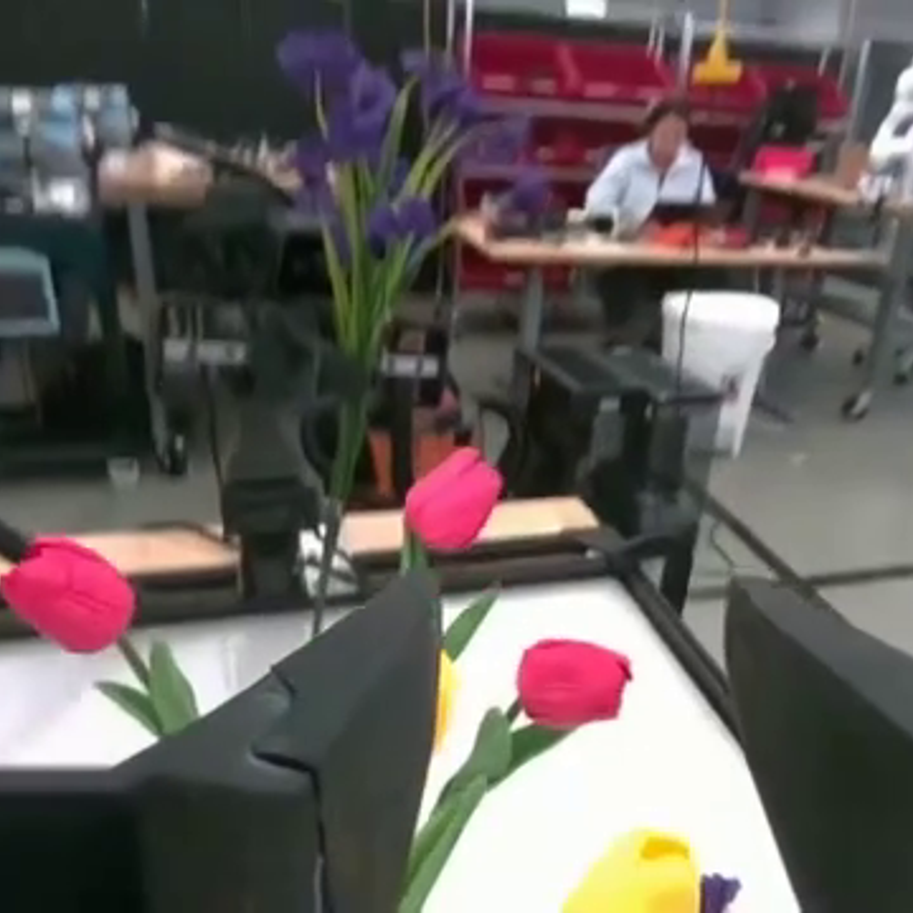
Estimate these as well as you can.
Tell me whether the pink tulip seen at 452,495 is left or right of the end effector. Use a full sentence.
With respect to the fingers, the pink tulip seen at 452,495 is located on the left.
which direction should the robot hand go, and how much, to face the yellow tulip seen at 640,878 straight on
(in millimeters) Use a full sentence.
The sideways and vertical offset from the gripper's axis to the yellow tulip seen at 640,878 is 20 mm right and 107 mm down.
how far sideways is the pink-red tulip seen at 64,587 from the tool tip
(in millimeters) Use a full sentence.
The side offset from the fingertips to the pink-red tulip seen at 64,587 works out to 172 mm left.
